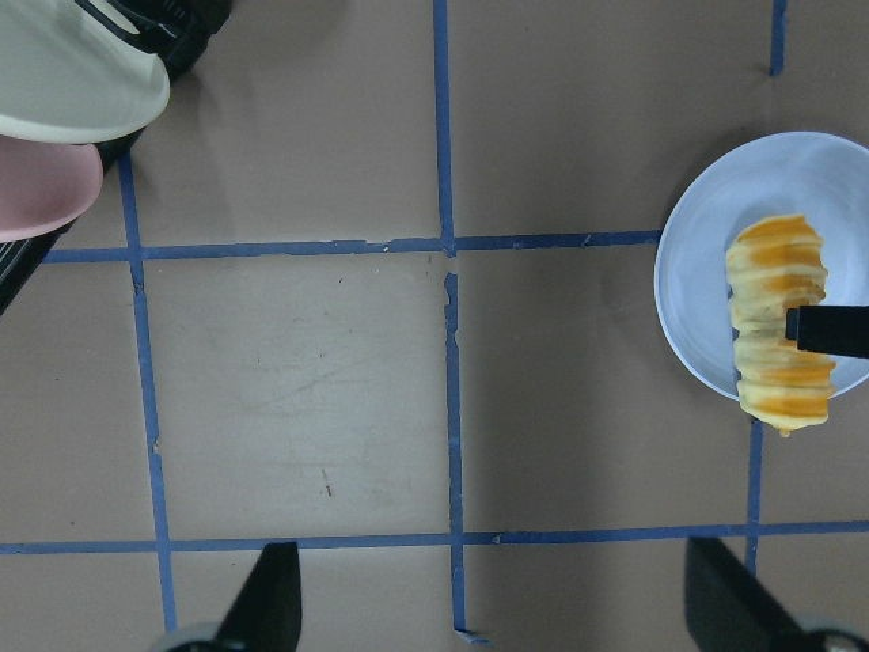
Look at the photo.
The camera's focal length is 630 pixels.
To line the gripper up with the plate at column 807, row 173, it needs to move 25.7 centimetres to the right.
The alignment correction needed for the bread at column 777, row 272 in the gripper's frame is 21.9 centimetres to the right and 6.5 centimetres up.
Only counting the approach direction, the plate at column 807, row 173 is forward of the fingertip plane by 32.3 centimetres.
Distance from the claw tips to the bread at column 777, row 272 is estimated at 36.5 centimetres.
